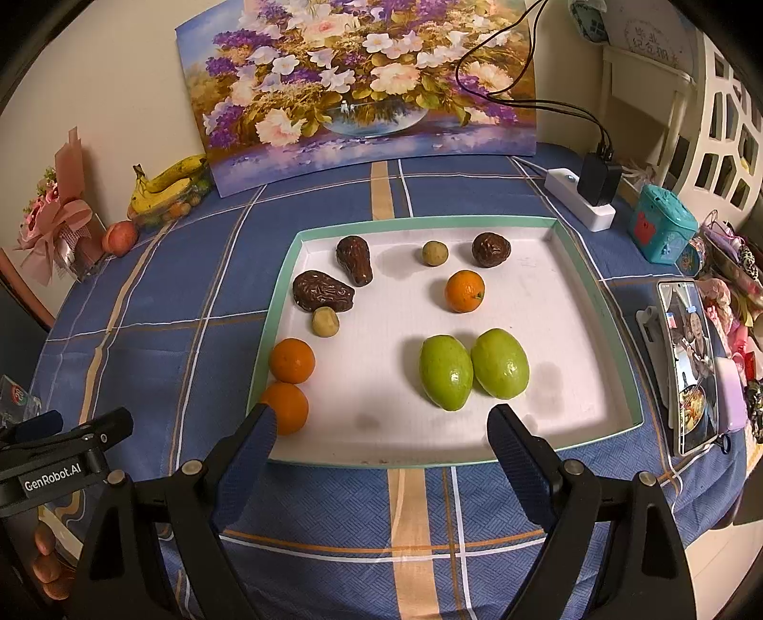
Q1. The green fruit at (446, 373) width?
A1. Around 1.4 inches.

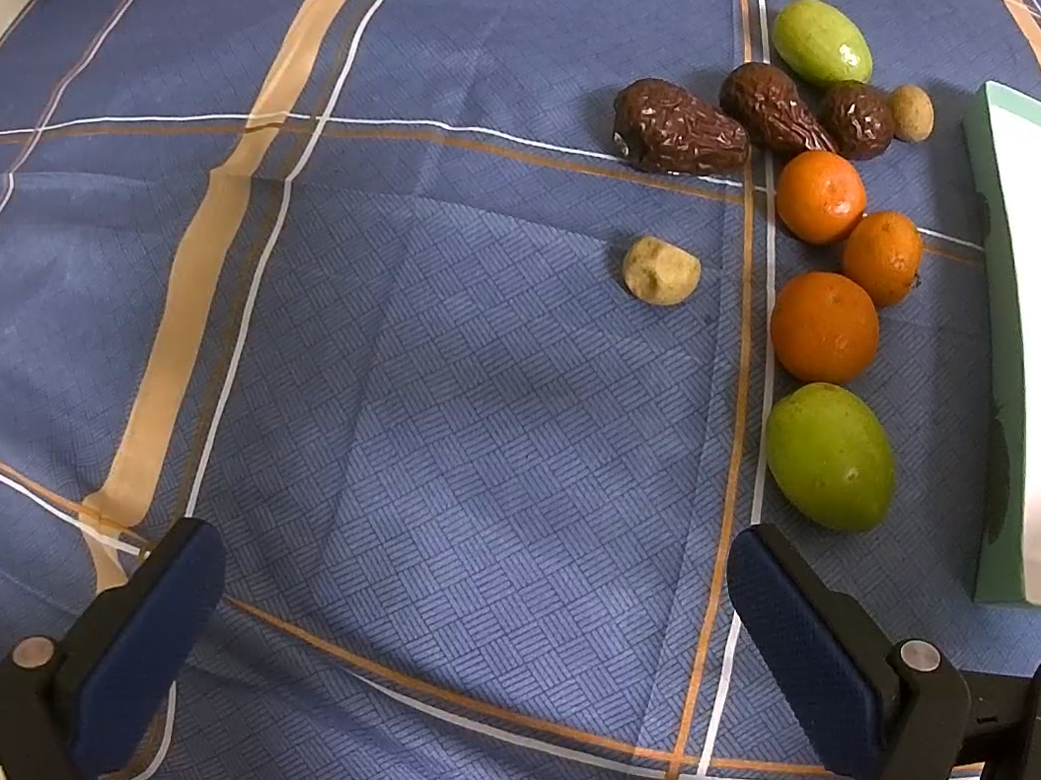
Q2. The small yellow-brown fruit at (660, 271) width?
A2. Around 1.0 inches.

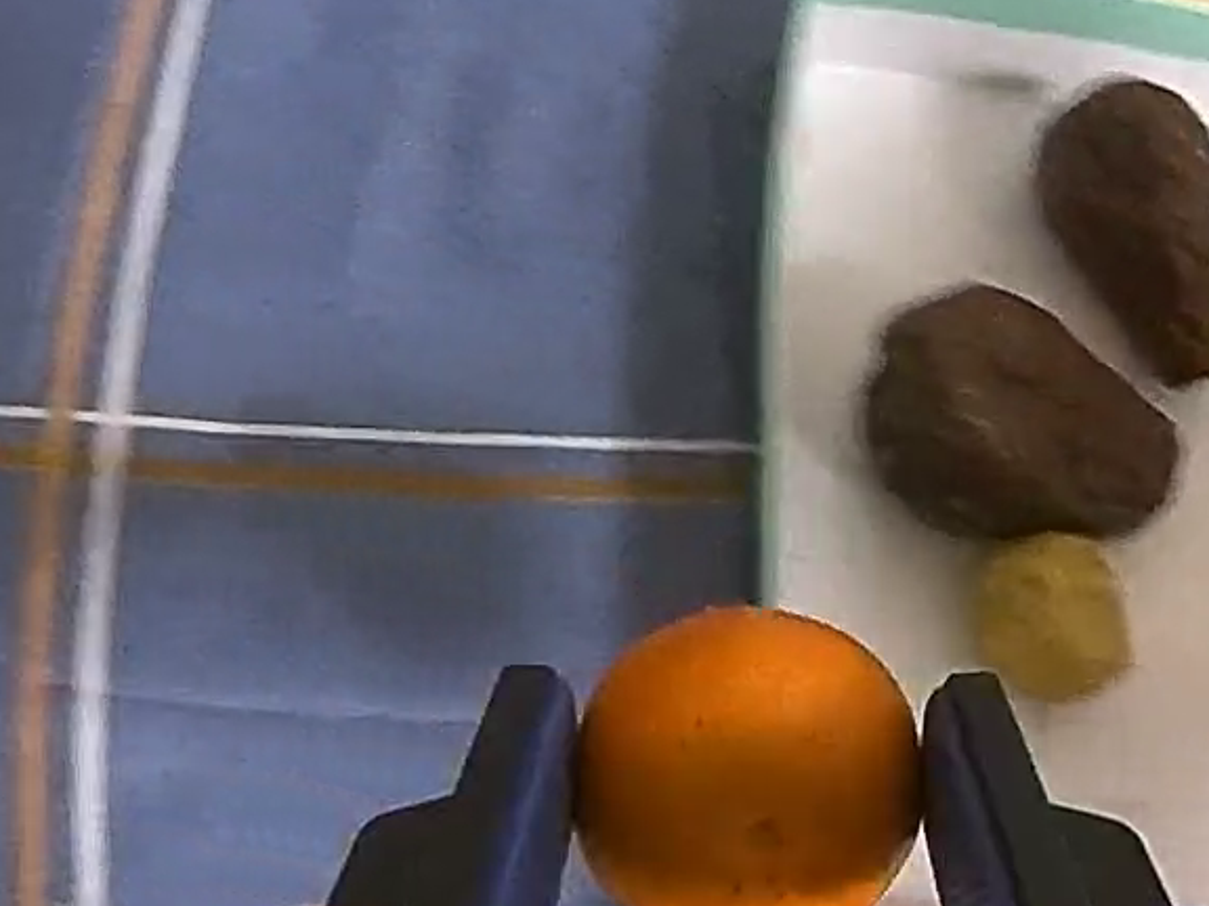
Q3. The small round yellow-green fruit at (1044, 613) width?
A3. Around 0.9 inches.

